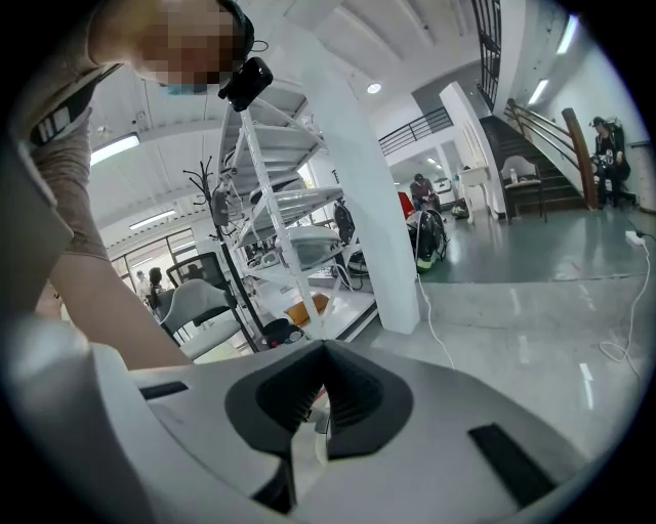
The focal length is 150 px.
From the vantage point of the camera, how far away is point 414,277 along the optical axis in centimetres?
87.9

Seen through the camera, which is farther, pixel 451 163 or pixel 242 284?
pixel 451 163

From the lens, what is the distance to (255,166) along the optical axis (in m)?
0.588

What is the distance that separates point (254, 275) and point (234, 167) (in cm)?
93.5

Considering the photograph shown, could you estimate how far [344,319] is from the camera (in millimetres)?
945

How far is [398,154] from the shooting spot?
4.641 meters

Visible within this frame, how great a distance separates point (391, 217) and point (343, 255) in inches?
13.17

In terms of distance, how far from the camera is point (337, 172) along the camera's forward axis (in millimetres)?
801

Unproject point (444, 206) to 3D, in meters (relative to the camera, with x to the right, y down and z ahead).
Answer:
(3.318, -1.544, 3.593)

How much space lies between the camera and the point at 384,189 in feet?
2.452

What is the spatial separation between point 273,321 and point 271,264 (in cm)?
52.6

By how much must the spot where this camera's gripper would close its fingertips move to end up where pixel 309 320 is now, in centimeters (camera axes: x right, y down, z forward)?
(-11.2, 36.0, 91.2)

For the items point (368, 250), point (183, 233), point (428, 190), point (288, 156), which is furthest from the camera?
point (183, 233)

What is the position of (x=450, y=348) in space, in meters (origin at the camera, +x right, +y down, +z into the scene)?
(0.637, 0.450, 0.602)

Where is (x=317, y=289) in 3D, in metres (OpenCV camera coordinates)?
(-0.099, 0.308, 1.661)

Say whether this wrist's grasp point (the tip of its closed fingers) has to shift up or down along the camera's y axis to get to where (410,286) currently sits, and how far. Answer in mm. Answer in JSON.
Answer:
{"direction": "down", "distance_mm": 95}

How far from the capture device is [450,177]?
3.758m

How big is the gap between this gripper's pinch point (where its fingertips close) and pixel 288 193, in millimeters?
698

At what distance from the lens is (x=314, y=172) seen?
17.988 ft

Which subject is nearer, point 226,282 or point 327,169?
point 226,282

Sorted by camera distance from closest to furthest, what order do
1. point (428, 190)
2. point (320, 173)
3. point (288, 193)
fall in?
point (288, 193)
point (428, 190)
point (320, 173)

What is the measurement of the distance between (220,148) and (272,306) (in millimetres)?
1570

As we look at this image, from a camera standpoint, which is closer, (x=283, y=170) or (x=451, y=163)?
(x=283, y=170)

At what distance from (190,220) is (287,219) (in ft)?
14.864

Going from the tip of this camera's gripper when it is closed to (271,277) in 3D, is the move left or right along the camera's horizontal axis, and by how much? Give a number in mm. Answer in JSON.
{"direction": "left", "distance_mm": 358}

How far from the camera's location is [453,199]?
346.3cm

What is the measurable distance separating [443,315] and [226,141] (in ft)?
6.651
